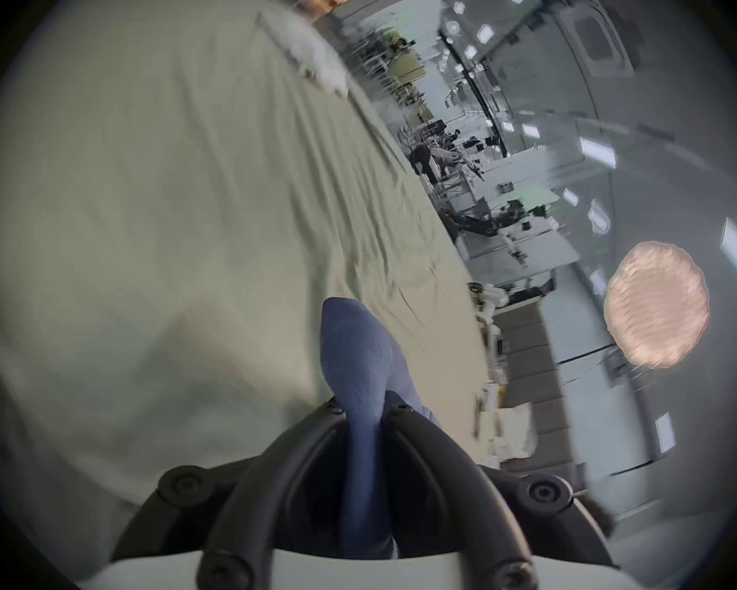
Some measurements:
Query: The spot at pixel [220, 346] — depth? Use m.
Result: 0.154
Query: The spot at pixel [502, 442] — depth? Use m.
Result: 0.767
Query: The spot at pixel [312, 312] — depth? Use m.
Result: 0.244
